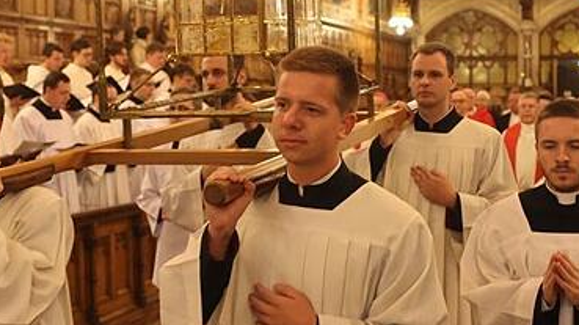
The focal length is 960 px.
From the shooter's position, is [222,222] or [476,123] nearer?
[222,222]

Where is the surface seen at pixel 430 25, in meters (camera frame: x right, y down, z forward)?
(3.98, -3.85, 27.03)

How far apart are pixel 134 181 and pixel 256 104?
503 centimetres

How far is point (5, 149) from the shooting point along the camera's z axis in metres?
7.50

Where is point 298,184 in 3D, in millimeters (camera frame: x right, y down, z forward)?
(25, 58, 2582)

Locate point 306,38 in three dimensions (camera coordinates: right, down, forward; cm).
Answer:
(6, -45, 349)

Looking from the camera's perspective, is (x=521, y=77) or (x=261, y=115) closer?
(x=261, y=115)

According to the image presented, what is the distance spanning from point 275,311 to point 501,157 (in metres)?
2.35

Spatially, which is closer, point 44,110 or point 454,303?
point 454,303

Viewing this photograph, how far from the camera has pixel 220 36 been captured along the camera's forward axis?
3.31 m

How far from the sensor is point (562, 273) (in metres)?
3.14

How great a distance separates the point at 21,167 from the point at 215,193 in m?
0.74

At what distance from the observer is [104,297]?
7191 millimetres

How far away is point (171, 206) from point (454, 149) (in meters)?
1.34

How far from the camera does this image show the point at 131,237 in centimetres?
753

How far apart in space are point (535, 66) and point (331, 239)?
81.6 ft

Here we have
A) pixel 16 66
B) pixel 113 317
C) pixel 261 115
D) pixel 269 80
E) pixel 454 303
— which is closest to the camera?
pixel 261 115

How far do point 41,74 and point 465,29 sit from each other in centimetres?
1930

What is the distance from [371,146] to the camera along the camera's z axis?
4.48 metres

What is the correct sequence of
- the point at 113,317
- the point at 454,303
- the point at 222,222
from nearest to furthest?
the point at 222,222 → the point at 454,303 → the point at 113,317

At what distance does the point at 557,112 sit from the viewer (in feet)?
11.0

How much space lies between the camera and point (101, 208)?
294 inches

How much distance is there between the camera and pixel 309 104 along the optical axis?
7.82ft
